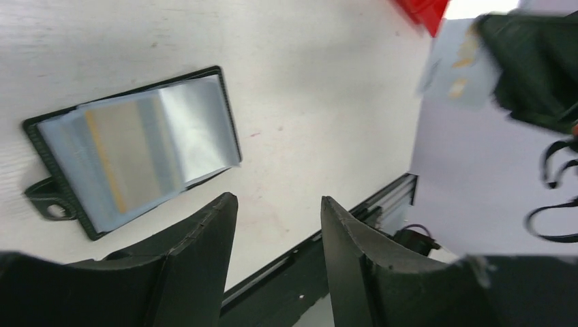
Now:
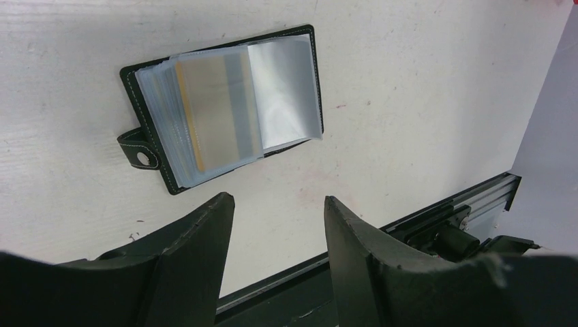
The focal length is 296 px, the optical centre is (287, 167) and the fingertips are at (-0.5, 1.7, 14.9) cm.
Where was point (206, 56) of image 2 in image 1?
[117, 102]
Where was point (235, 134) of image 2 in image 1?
[154, 173]
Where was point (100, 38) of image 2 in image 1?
out of view
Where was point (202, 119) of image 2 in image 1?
[119, 162]
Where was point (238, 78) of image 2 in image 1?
[152, 120]
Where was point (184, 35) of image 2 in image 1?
[90, 84]
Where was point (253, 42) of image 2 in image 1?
[164, 85]
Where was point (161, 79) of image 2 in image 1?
[70, 128]
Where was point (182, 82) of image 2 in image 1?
[94, 129]
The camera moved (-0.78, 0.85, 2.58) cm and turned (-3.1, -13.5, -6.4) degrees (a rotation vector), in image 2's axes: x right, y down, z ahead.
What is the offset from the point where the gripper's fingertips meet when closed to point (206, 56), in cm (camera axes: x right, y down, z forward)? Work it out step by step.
Match in image 1: (117, 102)
Lens distortion: small
With the camera's turn undone = (117, 102) rotated by (3.1, 13.5, 6.4) degrees = (206, 79)
Parallax in y = 79 − 56 = 23 px
Pixels from centre = 79 − 167 = -88 px
Depth = (focal length × move down − pixels from centre × move ahead) / parallax = (296 × 0.85 − (-88) × 2.58) / 23 = (251.6 − (-227.04)) / 23 = 478.64 / 23 = 20.8 cm
Right of the camera = (x − centre x) × depth / focal length = (206 − 287) × 20.8 / 296 = -5.7 cm
Down from the camera = (y − centre y) × depth / focal length = (56 − 167) × 20.8 / 296 = -7.8 cm
From the fingertips = (right, down, depth) − fingertips = (-5.7, -7.8, 20.8) − (-0.5, 1.7, 14.9) = (-5.2, -9.5, 5.9) cm
Between the fingers? no
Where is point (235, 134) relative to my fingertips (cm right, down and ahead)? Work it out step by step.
Match in image 1: (154, 173)
Lens distortion: small
With the camera's turn undone = (154, 173) rotated by (3.1, 13.5, 6.4) degrees = (232, 147)
Parallax in y = 147 − 134 = 13 px
Pixels from centre = 147 − 167 = -20 px
Depth = (focal length × move down − pixels from centre × move ahead) / parallax = (296 × 0.85 − (-20) × 2.58) / 13 = (251.6 − (-51.6)) / 13 = 303.2 / 13 = 23.3 cm
Right of the camera = (x − centre x) × depth / focal length = (235 − 287) × 23.3 / 296 = -4.1 cm
Down from the camera = (y − centre y) × depth / focal length = (134 − 167) × 23.3 / 296 = -2.6 cm
From the fingertips = (right, down, depth) − fingertips = (-4.1, -2.6, 23.3) − (-0.5, 1.7, 14.9) = (-3.6, -4.3, 8.4) cm
Between the fingers? no
